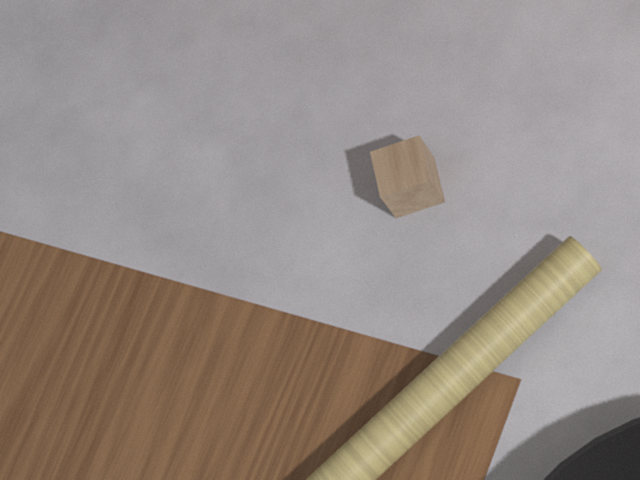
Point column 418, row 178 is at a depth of 98.8 centimeters.
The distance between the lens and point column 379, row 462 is 94.0 centimeters.
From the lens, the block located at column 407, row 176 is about 99.1 centimeters away.
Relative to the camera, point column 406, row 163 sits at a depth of 99.5 centimeters.
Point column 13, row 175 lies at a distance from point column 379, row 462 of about 32.7 centimeters.
